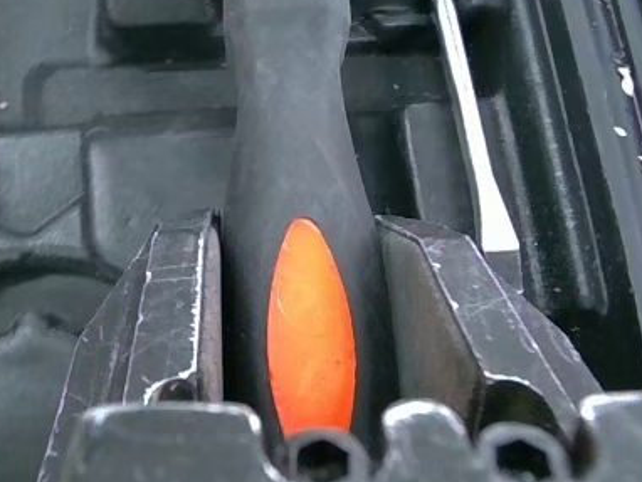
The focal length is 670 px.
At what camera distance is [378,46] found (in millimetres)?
139

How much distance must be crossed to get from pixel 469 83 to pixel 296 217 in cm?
6.3

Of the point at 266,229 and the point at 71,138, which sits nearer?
the point at 266,229

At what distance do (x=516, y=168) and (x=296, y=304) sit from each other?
0.069m

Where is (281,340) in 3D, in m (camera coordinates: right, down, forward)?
(-0.005, 0.012, 0.079)

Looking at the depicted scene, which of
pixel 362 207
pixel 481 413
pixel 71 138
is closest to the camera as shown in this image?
pixel 481 413

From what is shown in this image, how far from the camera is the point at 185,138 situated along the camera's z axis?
118 millimetres

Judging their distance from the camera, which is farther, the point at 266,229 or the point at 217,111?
the point at 217,111

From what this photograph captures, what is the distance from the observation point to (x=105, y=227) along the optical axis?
4.26 inches

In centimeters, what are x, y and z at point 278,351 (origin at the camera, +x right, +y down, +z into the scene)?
(-0.5, 1.3, 7.8)

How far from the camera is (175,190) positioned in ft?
0.373

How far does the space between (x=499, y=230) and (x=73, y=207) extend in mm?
77

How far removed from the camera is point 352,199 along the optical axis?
0.298ft

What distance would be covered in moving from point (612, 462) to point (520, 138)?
9.0 cm

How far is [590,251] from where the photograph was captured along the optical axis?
0.123 metres

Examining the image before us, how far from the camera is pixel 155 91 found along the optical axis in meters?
0.131

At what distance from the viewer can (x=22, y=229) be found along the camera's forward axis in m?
0.111

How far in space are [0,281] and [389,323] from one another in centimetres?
6.8

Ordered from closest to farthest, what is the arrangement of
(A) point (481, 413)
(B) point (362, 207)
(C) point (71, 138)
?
(A) point (481, 413) → (B) point (362, 207) → (C) point (71, 138)

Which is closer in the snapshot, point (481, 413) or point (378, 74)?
point (481, 413)

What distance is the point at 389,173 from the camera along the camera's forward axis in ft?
0.437

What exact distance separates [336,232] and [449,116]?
57 millimetres

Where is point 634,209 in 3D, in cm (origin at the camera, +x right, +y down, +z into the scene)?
(5.5, -0.6, 12.2)
